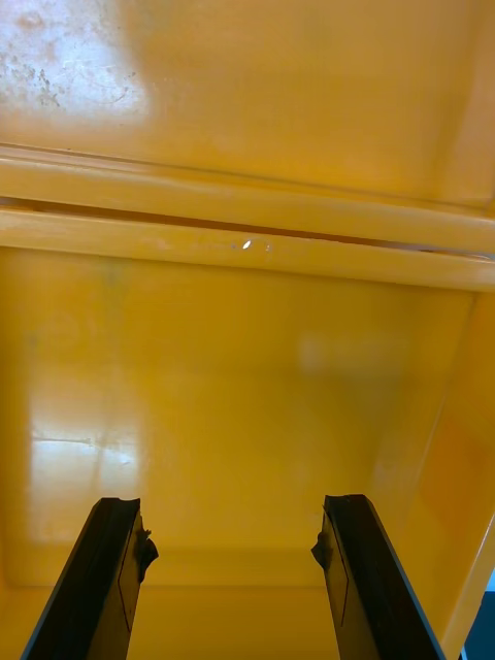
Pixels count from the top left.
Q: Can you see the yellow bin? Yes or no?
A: Yes.
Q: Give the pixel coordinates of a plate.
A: I can't tell, because I don't see any plate.
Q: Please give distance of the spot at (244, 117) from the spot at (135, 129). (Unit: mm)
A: ~57 millimetres.
